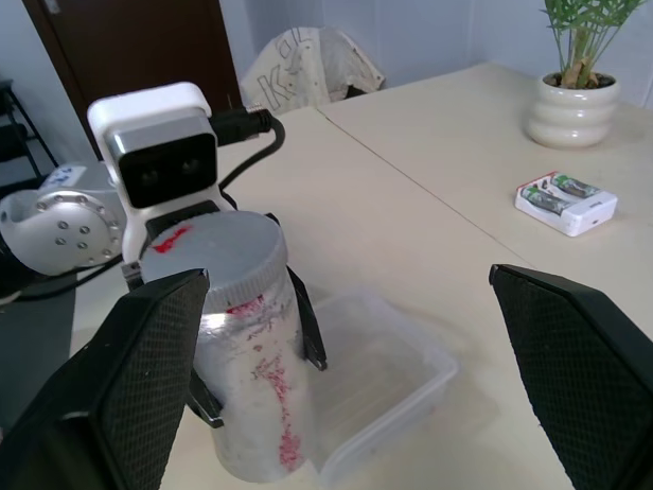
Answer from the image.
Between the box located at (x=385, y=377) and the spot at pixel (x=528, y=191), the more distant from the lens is the spot at pixel (x=528, y=191).
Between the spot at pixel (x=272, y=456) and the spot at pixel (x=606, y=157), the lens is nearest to the spot at pixel (x=272, y=456).
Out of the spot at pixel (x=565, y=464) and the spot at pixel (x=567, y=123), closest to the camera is the spot at pixel (x=565, y=464).
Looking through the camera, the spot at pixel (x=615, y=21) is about 0.488 m away.
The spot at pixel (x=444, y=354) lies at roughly 0.284 m from the camera.
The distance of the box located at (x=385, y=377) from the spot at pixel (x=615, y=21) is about 0.495 m.
